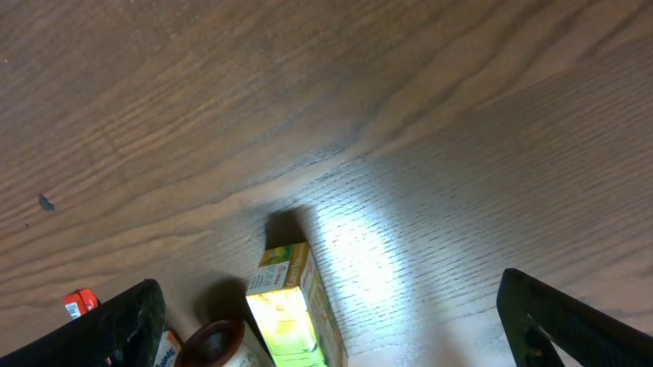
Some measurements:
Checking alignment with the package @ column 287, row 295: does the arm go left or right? left
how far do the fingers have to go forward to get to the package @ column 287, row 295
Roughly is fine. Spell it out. nine centimetres
